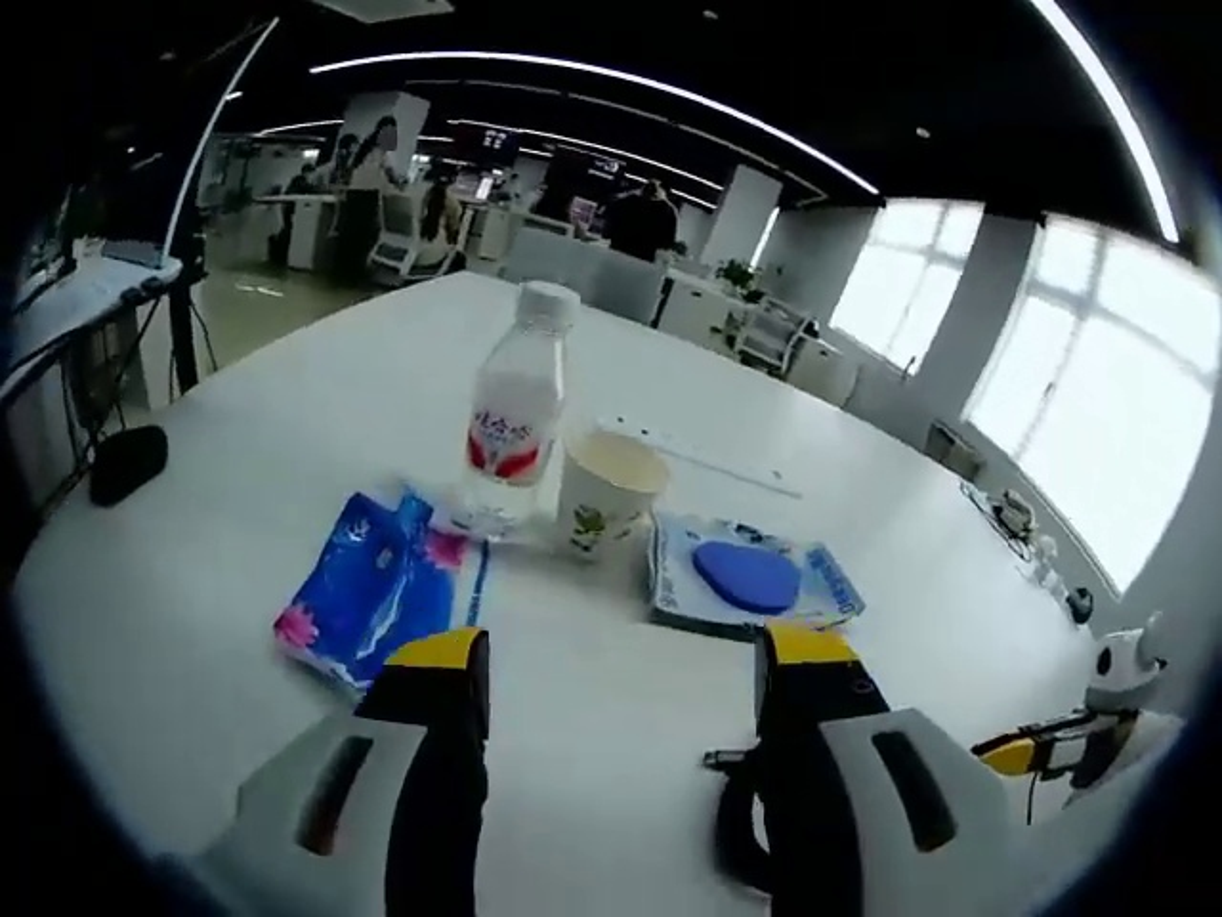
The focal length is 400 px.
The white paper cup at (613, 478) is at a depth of 255 mm.
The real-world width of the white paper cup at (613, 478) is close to 61 mm.
